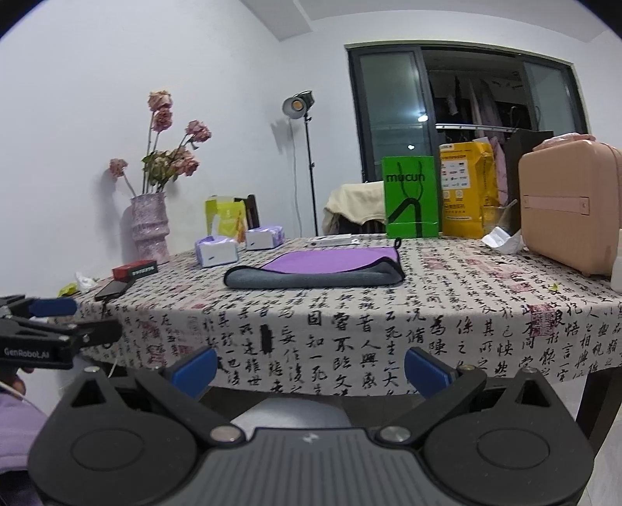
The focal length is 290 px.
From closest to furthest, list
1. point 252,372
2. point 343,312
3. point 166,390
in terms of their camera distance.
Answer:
point 166,390 < point 343,312 < point 252,372

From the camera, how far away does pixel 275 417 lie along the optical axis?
1.137 feet

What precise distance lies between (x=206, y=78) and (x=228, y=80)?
0.248 metres

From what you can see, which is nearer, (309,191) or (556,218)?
(556,218)

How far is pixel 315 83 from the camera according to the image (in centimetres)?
206.4

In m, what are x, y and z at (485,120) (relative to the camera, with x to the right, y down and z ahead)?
(2.057, -1.907, 2.617)

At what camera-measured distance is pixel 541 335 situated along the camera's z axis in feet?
0.875

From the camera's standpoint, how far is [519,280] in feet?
1.213

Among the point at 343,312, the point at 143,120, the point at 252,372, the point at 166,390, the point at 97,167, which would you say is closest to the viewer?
the point at 166,390

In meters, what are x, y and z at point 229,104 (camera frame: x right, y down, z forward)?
(-0.487, -1.016, 1.402)

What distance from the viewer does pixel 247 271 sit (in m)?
0.483

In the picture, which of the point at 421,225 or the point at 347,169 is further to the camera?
the point at 347,169

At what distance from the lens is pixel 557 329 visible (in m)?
0.258

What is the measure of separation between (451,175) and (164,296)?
86.0 cm

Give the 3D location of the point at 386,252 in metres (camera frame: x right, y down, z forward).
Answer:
(0.171, -0.066, 0.664)

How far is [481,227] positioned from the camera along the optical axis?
0.772m

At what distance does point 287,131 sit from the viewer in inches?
82.23

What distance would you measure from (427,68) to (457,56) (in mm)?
884

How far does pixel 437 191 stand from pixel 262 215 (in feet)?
3.983

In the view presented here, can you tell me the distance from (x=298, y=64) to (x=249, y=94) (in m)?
0.849

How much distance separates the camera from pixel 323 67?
2009 millimetres

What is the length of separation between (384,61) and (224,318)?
2.638m
